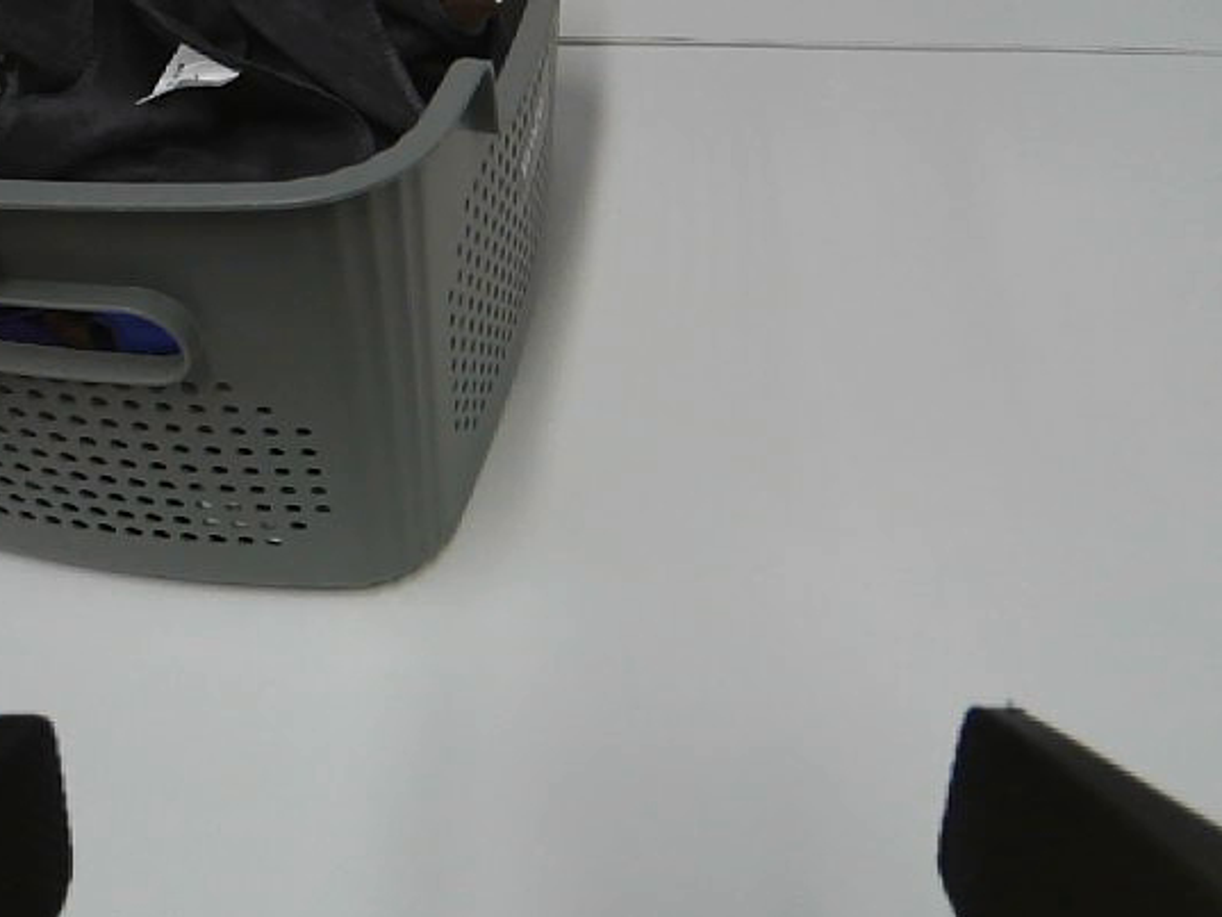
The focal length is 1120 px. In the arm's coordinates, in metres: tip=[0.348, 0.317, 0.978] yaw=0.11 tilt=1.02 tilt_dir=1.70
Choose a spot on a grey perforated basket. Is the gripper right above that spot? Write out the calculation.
Grey perforated basket: pixel (242, 435)
Spot straight below the gripper: below the image
Error right in the image ≈ -0.084 m
Error up in the image ≈ 0.182 m
Image right, in the arm's axes = (cos(yaw), sin(yaw)) = (cos(0.11), sin(0.11)) = (0.994, 0.110)
Image up, in the arm's axes = (-sin(yaw), cos(yaw)) = (-0.110, 0.994)
Move = error right · image right + error up · image up = -0.084 · (0.994, 0.110) + 0.182 · (-0.110, 0.994) = (-0.104, 0.172) m
Target = tip + move = (0.348, 0.317) + (-0.104, 0.172) = (0.244, 0.489) m
Length of the move = √((-0.104)² + 0.172²) = 0.201 m
Lined up (within 0.02 m)? 0.201 ≥ 0.02, so no
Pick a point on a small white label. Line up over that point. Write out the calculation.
Small white label: pixel (190, 69)
Spot straight below the gripper: below the image
Error right in the image ≈ -0.128 m
Error up in the image ≈ 0.363 m
Image right, in the arm's axes = (cos(yaw), sin(yaw)) = (cos(0.11), sin(0.11)) = (0.994, 0.110)
Image up, in the arm's axes = (-sin(yaw), cos(yaw)) = (-0.110, 0.994)
Move = error right · image right + error up · image up = -0.128 · (0.994, 0.110) + 0.363 · (-0.110, 0.994) = (-0.167, 0.347) m
Target = tip + move = (0.348, 0.317) + (-0.167, 0.347) = (0.181, 0.664) m
Length of the move = √((-0.167)² + 0.347²) = 0.385 m
Lined up before the move (within 0.02 m)? 0.385 ≥ 0.02, so no
